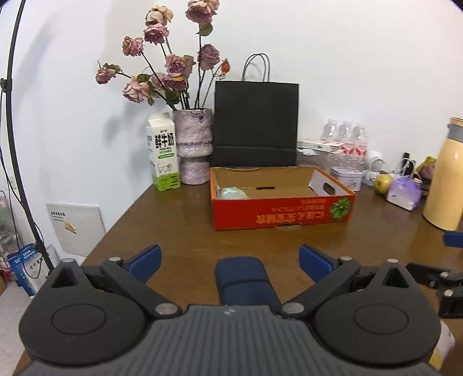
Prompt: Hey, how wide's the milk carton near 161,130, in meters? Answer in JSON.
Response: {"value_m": 0.081}

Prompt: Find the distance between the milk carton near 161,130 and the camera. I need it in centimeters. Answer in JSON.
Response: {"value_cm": 58.2}

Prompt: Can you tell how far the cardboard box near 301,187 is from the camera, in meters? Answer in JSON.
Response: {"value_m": 0.662}

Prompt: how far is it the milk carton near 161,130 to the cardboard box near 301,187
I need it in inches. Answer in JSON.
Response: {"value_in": 18.2}

